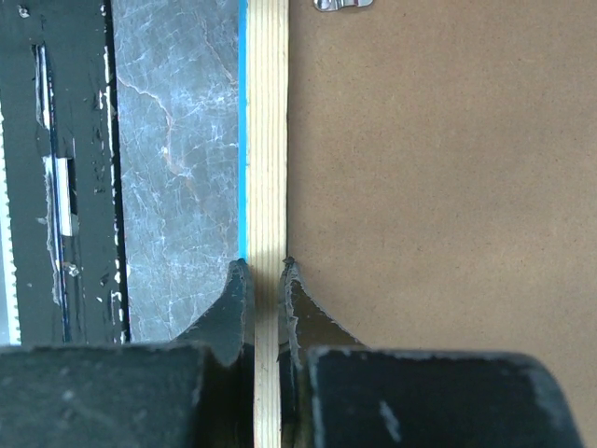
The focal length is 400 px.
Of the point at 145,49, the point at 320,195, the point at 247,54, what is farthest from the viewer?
the point at 145,49

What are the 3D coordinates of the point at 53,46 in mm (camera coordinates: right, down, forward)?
(-213, -154, 335)

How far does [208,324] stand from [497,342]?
0.511 feet

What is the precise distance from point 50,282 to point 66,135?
0.135 meters

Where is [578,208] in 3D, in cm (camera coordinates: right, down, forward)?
(12.5, -0.7, 18.7)

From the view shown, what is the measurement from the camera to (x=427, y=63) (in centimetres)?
16.0

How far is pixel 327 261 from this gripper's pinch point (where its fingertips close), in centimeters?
2.7

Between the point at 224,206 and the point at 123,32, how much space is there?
16.9 centimetres

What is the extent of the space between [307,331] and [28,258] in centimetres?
37.5

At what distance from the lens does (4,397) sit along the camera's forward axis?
30mm

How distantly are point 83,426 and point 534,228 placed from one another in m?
0.196

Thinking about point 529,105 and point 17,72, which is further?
point 17,72

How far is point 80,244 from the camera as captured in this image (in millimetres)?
351

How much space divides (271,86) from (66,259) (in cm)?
31.0

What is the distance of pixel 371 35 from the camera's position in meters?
0.153

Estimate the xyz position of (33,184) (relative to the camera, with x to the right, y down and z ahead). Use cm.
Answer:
(-24.2, -3.6, 35.1)

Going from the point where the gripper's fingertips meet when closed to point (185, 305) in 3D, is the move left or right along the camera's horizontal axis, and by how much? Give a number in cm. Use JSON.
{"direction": "left", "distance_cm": 8.5}

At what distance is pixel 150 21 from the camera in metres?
0.320

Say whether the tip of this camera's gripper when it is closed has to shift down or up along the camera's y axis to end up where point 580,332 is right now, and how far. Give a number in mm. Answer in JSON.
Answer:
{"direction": "down", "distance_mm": 34}

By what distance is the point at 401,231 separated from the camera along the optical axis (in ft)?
0.556

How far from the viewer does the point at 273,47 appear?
0.131 m

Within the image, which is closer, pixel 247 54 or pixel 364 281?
pixel 247 54

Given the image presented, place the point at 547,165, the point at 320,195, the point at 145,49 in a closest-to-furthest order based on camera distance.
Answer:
the point at 320,195 → the point at 547,165 → the point at 145,49

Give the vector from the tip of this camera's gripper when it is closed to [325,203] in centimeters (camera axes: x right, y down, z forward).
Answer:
(2.1, -2.5, 1.1)

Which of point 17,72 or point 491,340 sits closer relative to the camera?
point 491,340

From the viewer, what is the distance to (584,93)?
179 millimetres

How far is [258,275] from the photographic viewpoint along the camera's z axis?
0.406 feet
